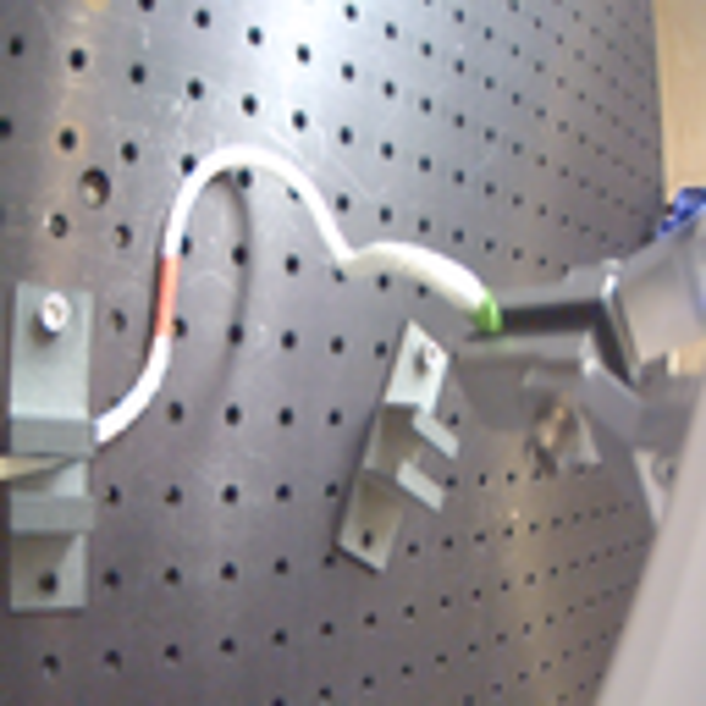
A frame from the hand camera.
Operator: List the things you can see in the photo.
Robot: A white cable with red and green bands, two metal clip-like brackets, a metal board full of holes, and a robot gripper.
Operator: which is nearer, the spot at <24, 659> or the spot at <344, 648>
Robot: The spot at <24, 659>
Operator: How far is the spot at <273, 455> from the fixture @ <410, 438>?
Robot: About 6 cm
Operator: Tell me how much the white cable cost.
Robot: The photo doesn't show what the white cable cost, so I can't tell.
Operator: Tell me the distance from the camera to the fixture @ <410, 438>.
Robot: About 26 cm
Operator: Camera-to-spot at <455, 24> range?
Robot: About 31 cm
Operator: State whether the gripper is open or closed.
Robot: Closed on the cable's end
